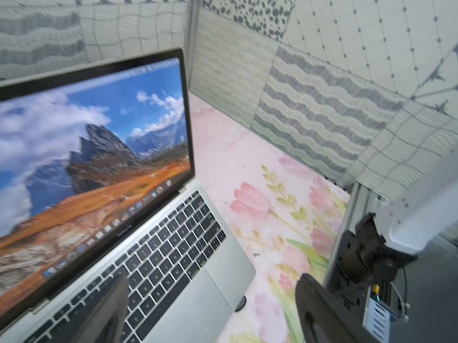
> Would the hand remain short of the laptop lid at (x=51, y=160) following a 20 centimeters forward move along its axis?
No.
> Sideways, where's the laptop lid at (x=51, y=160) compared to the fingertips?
15.2 centimeters left.
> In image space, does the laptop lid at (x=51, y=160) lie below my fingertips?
No.
